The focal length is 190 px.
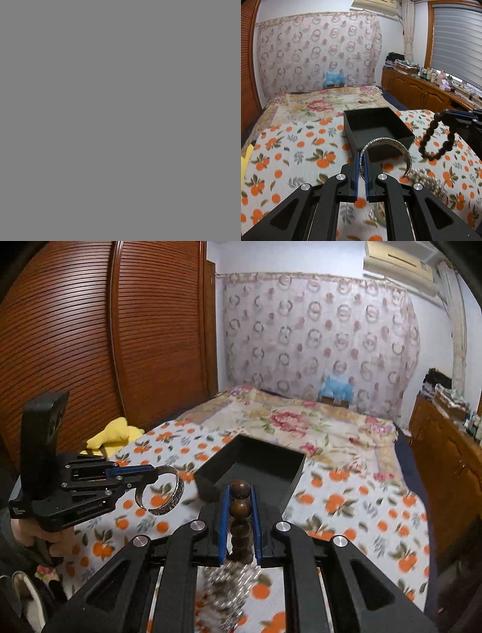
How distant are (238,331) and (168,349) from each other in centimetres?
130.9

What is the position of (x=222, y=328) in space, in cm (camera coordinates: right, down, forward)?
(-21.4, -145.6, 199.1)

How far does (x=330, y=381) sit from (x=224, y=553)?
210.0 centimetres

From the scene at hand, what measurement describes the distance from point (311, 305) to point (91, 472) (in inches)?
84.94

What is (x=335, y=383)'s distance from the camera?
174.1cm

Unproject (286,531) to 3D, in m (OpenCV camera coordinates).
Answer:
(0.021, 0.038, 0.074)

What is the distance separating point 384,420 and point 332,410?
0.444 meters

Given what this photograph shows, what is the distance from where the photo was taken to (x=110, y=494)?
129 millimetres

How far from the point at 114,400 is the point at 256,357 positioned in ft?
5.571

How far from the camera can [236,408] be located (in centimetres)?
125.6

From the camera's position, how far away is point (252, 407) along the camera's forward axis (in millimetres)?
1307

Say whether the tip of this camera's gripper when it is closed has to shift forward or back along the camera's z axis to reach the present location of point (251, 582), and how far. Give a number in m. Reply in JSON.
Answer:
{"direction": "forward", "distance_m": 0.045}

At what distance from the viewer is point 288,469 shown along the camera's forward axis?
12.01 inches

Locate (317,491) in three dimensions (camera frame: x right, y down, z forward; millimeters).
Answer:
(132, 79, 288)

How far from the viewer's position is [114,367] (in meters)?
0.725

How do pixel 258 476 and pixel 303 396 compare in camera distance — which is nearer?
pixel 258 476

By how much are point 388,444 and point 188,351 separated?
146.0cm

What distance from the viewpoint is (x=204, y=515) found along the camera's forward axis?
9.1cm

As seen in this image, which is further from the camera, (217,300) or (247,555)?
(217,300)

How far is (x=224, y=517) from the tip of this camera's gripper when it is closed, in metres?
0.040

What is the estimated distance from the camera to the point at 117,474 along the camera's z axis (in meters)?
0.161

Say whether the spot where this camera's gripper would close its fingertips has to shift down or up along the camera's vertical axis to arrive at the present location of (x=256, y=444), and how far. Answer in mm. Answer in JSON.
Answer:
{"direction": "up", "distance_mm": 37}

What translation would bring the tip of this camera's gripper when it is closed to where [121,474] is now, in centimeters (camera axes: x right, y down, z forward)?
(-12.5, -0.5, 3.5)

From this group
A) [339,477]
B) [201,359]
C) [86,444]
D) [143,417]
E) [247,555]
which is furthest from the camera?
[201,359]

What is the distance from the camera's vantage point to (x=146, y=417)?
981 millimetres

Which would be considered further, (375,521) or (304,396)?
(304,396)

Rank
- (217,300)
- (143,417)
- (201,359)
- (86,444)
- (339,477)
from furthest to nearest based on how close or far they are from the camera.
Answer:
(217,300) > (201,359) > (143,417) > (86,444) > (339,477)
